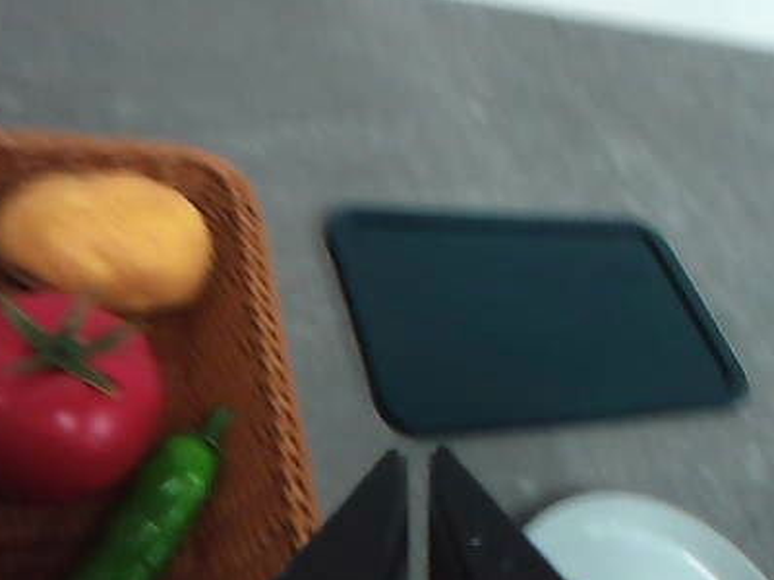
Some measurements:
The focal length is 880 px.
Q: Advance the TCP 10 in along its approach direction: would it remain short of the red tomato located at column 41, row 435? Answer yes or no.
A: no
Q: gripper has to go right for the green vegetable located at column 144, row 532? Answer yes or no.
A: no
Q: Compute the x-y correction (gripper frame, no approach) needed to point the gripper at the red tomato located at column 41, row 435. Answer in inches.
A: left: 5.4 in, down: 3.9 in
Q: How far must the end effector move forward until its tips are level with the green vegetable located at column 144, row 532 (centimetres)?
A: 17.5 cm
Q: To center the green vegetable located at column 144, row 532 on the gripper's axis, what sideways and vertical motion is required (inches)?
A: left: 4.2 in, down: 5.7 in
